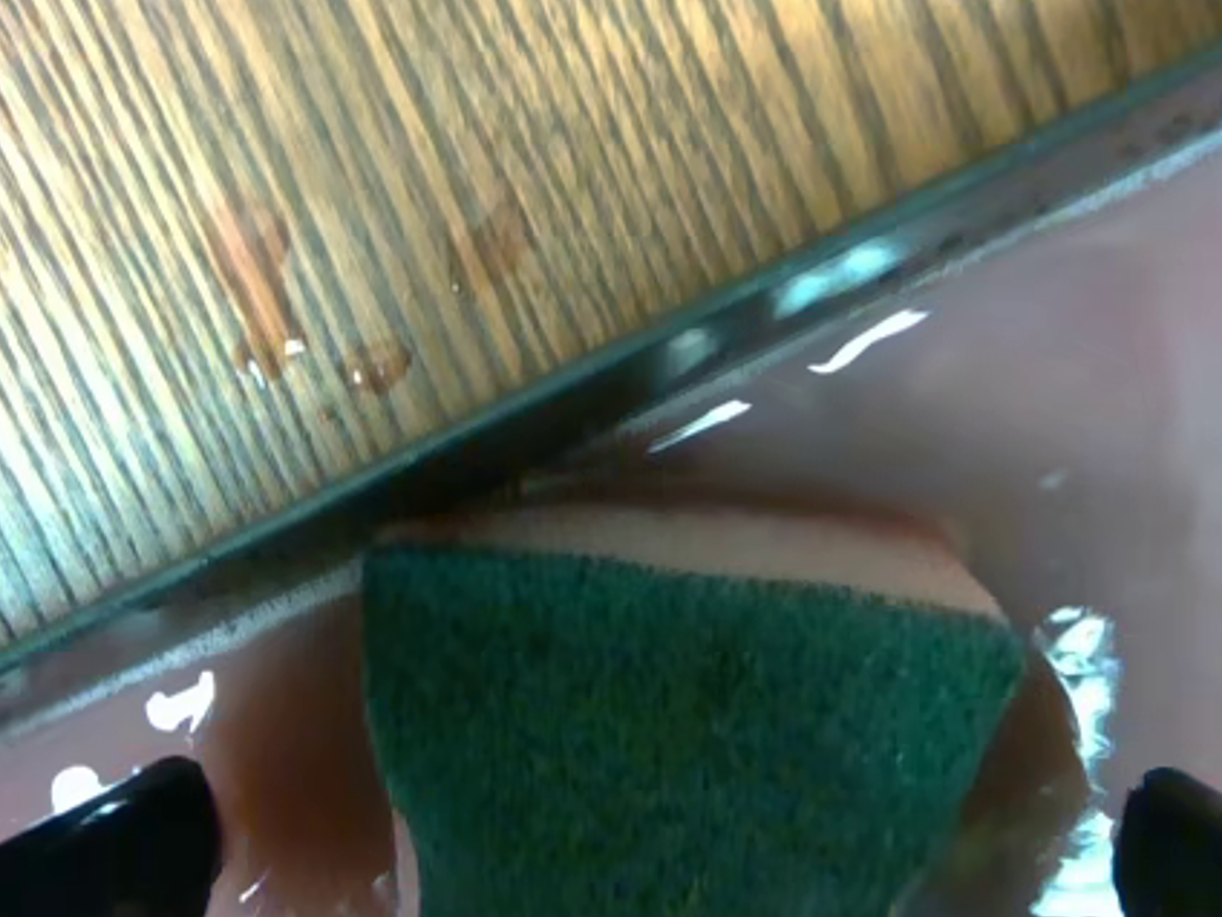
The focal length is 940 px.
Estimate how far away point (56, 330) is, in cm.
9.6
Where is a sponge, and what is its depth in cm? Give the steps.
Pixel: (681, 742)
Endpoints: (381, 771), (975, 771)
Span in the image = 975 − 381 = 594 px
True span ≈ 5.1 cm
Depth = focal length × true span ÷ span in the image = 940 × 5.1 ÷ 594 = 8.1 cm
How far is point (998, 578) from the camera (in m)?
0.101
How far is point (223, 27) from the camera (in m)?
0.093
